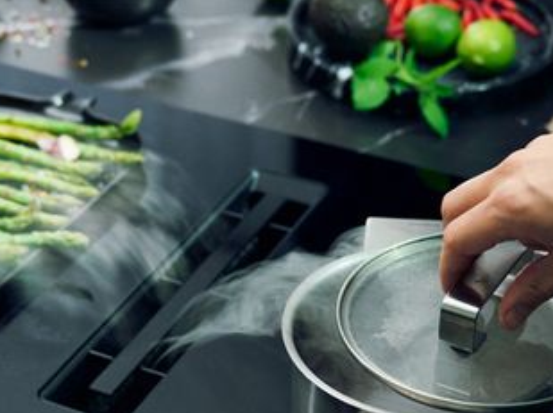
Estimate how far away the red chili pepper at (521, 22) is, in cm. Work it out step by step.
Opposite edges: (502, 11), (537, 35)
Physical size ≈ 5.4 cm
Apparent size = sqrt((537 - 502)^2 + (35 - 11)^2) = 42 px
Focal length ≈ 1330 px
Depth = focal length * physical size / apparent size = 1330 * 5.4 / 42 = 171.0 cm
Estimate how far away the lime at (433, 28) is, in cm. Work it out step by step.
Opposite edges: (404, 29), (462, 29)
Physical size ≈ 7.1 cm
Apparent size = 462 - 404 = 58 px
Depth = focal length * physical size / apparent size = 1330 * 7.1 / 58 = 162.8 cm
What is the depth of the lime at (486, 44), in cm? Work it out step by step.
Opposite edges: (456, 47), (517, 47)
Physical size ≈ 7.4 cm
Apparent size = 517 - 456 = 61 px
Depth = focal length * physical size / apparent size = 1330 * 7.4 / 61 = 161.3 cm
